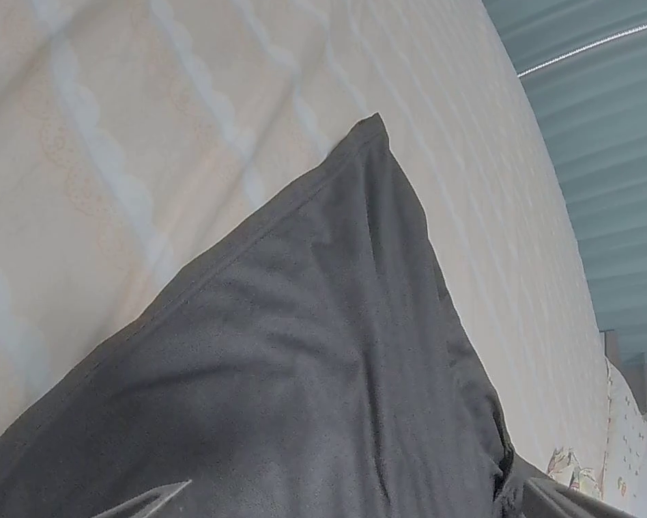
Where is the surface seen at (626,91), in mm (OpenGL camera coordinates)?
(1110, 684, -1016)

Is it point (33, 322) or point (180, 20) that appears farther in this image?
point (180, 20)

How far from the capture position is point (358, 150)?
274mm

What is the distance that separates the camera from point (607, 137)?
1.137 m

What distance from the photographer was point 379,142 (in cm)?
29.3

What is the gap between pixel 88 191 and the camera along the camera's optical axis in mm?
150

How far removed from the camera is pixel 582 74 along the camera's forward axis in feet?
3.581

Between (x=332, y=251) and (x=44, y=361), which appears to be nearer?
(x=44, y=361)

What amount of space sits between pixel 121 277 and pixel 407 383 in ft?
0.673

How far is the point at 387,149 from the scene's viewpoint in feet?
0.977

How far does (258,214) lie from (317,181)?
5.5 cm

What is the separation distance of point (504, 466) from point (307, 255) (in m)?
0.350

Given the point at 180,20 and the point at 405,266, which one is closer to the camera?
the point at 180,20

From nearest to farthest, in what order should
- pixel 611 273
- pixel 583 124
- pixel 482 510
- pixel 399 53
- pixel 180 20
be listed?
pixel 180 20
pixel 482 510
pixel 399 53
pixel 583 124
pixel 611 273

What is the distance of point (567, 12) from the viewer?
101.7cm

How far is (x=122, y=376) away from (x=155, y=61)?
0.172 metres

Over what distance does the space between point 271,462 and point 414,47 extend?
0.501 meters

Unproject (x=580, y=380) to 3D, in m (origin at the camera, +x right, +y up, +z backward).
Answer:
(0.676, -0.301, -0.754)

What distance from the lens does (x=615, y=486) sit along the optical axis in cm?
76.4

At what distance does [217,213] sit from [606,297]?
73.81 inches

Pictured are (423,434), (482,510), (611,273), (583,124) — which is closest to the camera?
(423,434)

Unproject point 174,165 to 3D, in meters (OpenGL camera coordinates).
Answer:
(-0.079, 0.050, -0.182)

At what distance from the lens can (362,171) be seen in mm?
270
